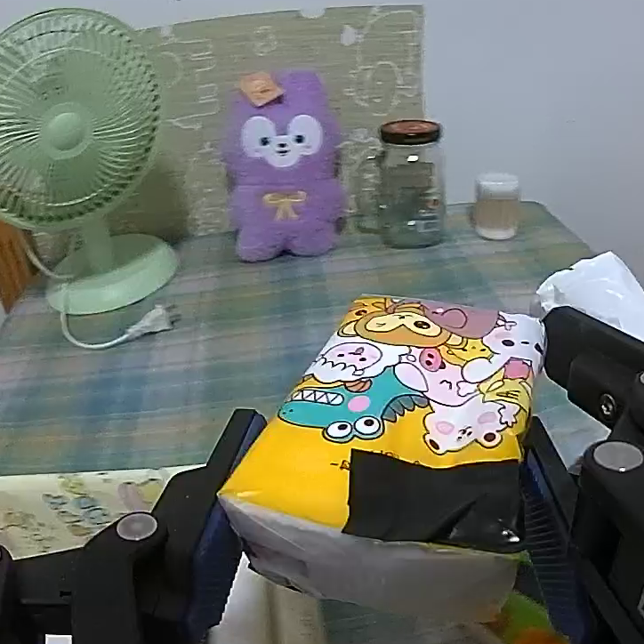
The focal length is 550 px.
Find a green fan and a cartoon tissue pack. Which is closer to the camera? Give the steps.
Green fan: pixel (57, 102), depth ~ 41.1 cm
Cartoon tissue pack: pixel (378, 488), depth ~ 8.6 cm
Compare the depths: 8.6 < 41.1
Closer to the camera: cartoon tissue pack
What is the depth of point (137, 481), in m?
0.23
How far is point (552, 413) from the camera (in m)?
0.40
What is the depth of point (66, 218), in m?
0.47
